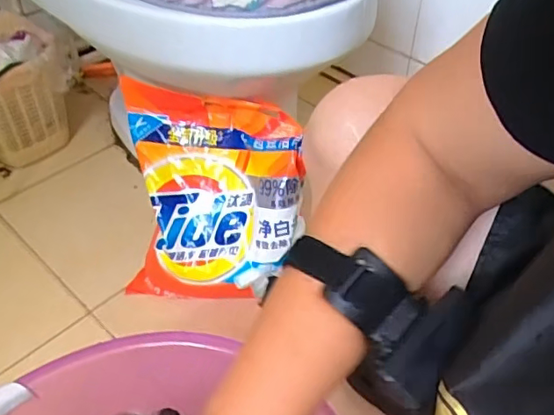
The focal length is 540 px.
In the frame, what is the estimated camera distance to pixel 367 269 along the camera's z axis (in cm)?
28.6

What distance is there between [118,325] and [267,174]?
0.311 meters

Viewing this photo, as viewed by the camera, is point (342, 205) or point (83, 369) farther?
point (83, 369)

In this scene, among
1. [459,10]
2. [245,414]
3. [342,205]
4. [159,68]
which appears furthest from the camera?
[459,10]

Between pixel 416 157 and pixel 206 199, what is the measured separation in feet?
1.641

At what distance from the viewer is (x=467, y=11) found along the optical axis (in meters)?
1.064

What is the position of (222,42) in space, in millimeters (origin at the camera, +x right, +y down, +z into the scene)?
(-58, -180, 588)

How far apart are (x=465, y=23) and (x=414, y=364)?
98.7cm

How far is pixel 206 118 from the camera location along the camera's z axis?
2.503 ft

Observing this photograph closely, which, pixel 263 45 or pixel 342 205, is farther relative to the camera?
pixel 263 45

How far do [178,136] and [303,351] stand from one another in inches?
21.21

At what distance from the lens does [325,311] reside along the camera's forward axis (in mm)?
283

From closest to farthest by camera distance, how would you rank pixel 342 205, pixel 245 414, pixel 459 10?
pixel 245 414 → pixel 342 205 → pixel 459 10

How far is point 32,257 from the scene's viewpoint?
2.906ft

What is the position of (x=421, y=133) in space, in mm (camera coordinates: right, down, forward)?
(79, -40, 284)

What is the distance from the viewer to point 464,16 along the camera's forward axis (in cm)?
106.8

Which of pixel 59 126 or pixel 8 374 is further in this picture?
pixel 59 126

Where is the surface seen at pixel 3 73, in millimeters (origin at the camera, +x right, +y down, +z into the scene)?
(-433, -215, 892)

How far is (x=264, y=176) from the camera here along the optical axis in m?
0.706

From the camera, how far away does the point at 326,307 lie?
0.284 m

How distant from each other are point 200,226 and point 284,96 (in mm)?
214

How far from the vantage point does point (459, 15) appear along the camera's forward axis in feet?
3.463

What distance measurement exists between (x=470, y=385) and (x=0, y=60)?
92.2 centimetres
